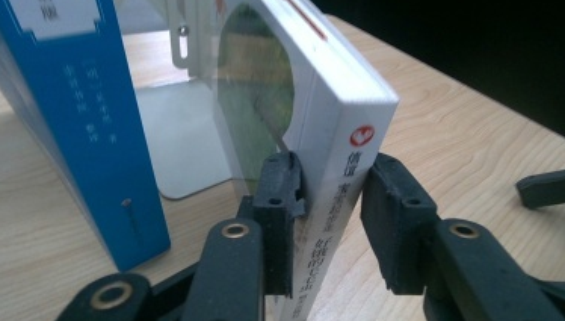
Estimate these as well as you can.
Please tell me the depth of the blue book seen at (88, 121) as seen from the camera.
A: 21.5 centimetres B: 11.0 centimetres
B: 11.0 centimetres
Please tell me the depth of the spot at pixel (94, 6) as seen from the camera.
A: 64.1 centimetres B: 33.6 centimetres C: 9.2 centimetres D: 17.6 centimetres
C: 9.2 centimetres
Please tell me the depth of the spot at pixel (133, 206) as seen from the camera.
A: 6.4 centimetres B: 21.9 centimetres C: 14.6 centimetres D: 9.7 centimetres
C: 14.6 centimetres
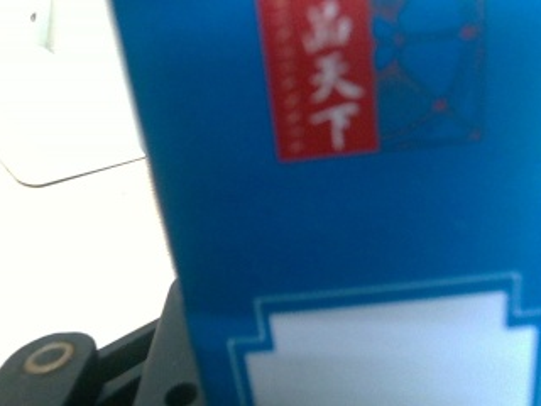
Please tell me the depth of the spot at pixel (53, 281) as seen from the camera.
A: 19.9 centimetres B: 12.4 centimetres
A: 19.9 centimetres
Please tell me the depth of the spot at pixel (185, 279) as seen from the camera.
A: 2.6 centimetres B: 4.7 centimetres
B: 4.7 centimetres
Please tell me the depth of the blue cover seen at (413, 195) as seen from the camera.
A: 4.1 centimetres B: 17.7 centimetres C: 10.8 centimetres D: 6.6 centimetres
A: 4.1 centimetres
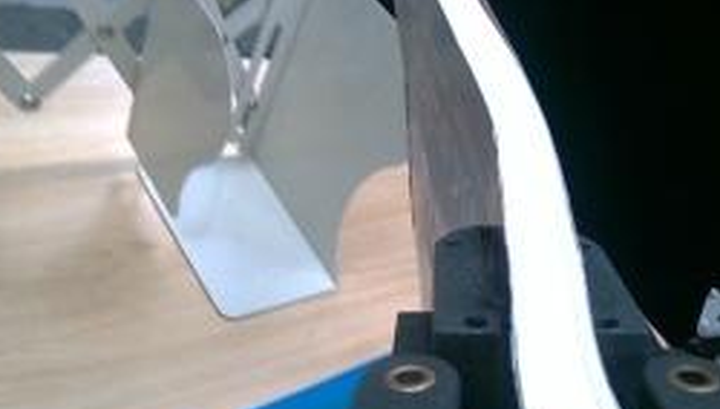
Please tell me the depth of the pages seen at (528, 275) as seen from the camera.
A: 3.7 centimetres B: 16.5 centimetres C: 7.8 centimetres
C: 7.8 centimetres
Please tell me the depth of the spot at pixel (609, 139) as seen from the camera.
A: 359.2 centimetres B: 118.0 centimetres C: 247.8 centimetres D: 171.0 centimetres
B: 118.0 centimetres
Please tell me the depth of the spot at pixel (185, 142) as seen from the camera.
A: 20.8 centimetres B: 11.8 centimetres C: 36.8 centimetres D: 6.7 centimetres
C: 36.8 centimetres
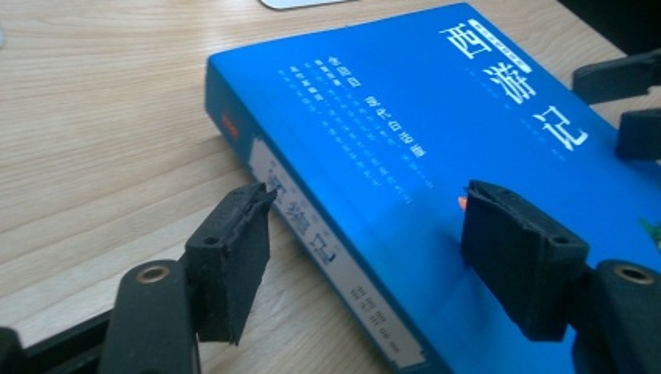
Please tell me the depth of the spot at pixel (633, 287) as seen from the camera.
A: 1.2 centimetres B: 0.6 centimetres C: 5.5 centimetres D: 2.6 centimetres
C: 5.5 centimetres
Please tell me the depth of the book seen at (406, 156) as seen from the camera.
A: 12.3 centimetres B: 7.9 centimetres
A: 12.3 centimetres
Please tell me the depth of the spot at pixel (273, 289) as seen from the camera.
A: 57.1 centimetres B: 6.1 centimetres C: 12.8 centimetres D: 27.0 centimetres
C: 12.8 centimetres
